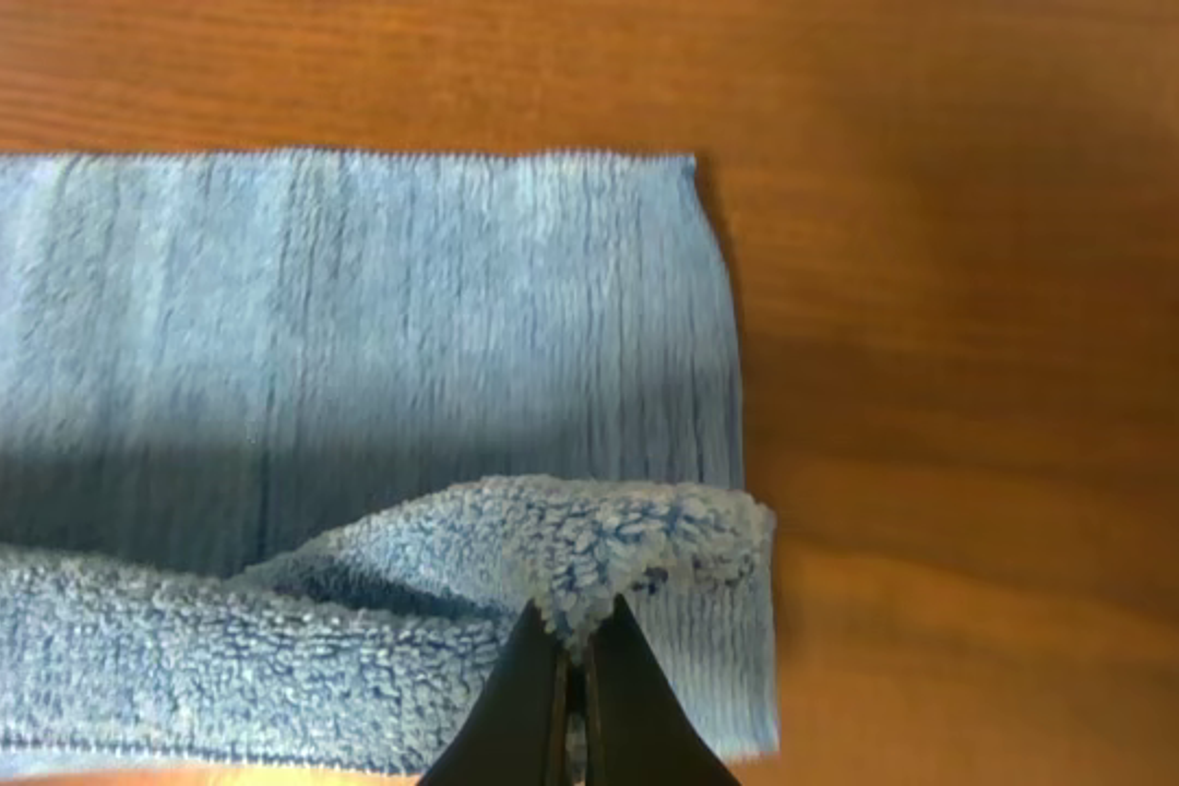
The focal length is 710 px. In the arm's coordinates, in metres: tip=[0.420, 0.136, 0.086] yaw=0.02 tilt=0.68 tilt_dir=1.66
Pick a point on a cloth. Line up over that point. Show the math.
Cloth: at (219, 346)
Spot straight below the gripper: (585, 610)
Offset right in the picture ~ -0.108 m
Offset up in the picture ~ 0.073 m
Picture right, in the arm's axes = (cos(yaw), sin(yaw)) = (cos(0.02), sin(0.02)) = (1.000, 0.020)
Picture up, in the arm's axes = (-sin(yaw), cos(yaw)) = (-0.020, 1.000)
Move = offset right * picture right + offset up * picture up = -0.108 * (1.000, 0.020) + 0.073 * (-0.020, 1.000) = (-0.109, 0.071) m
Goal = tip + move = (0.420, 0.136) + (-0.109, 0.071) = (0.311, 0.207) m
Length of the move = sqrt((-0.109)**2 + 0.071**2) = 0.130 m
Lined up before the move (within 0.02 m)? 0.130 >= 0.02, so no
